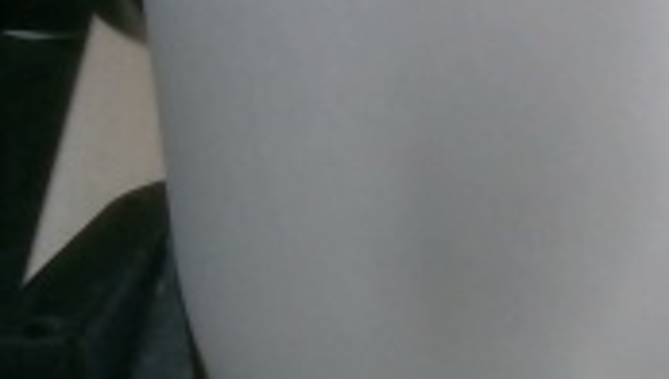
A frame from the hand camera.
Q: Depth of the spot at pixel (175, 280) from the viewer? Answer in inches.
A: 3.1 in
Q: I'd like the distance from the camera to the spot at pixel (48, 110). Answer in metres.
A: 0.337 m
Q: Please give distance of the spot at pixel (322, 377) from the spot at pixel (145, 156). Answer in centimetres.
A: 14.9 cm
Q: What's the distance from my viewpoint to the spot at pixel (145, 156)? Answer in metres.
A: 0.205 m
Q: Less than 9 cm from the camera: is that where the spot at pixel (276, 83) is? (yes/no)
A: yes
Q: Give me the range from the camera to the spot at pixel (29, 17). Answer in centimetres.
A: 42.7 cm
